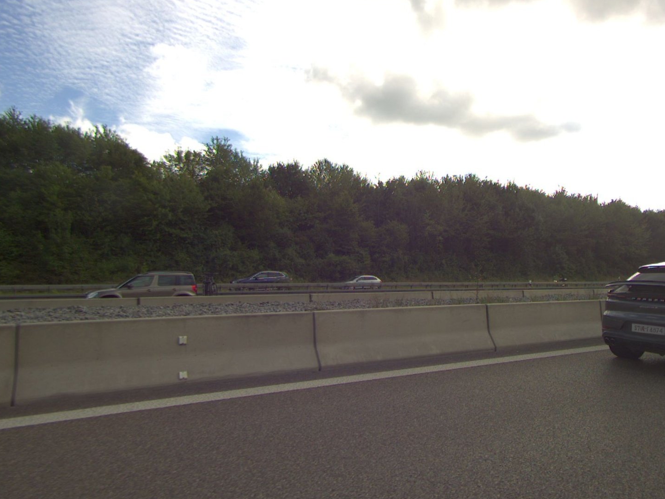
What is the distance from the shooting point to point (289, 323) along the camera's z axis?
648cm

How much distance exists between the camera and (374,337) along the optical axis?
7.08 m

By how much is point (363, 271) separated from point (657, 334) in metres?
52.0

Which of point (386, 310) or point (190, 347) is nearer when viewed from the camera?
point (190, 347)

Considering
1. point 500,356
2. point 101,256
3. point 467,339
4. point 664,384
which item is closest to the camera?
point 664,384

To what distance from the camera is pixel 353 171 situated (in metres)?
72.2

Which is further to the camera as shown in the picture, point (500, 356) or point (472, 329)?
point (472, 329)

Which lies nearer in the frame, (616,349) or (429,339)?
(616,349)

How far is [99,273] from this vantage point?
43.3 m

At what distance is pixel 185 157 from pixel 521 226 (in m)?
50.3

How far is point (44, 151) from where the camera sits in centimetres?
4902

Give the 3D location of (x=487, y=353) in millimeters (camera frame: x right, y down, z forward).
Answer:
(2632, 1691, 7528)

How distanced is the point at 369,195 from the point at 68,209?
130 feet

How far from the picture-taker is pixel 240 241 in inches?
2145

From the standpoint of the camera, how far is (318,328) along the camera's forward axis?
262 inches

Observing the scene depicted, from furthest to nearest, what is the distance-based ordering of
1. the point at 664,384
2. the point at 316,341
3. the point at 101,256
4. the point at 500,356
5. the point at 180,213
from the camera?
the point at 180,213 > the point at 101,256 > the point at 500,356 > the point at 316,341 > the point at 664,384

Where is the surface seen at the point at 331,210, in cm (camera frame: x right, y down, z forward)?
(-10, -517, 6272)

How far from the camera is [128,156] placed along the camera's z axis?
51565 millimetres

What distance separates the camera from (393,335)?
23.8 feet

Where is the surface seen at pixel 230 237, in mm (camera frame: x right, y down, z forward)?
(-11092, -1180, 50944)

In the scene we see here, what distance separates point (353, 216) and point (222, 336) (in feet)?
175

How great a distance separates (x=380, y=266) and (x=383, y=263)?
549 mm

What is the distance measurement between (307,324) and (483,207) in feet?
215
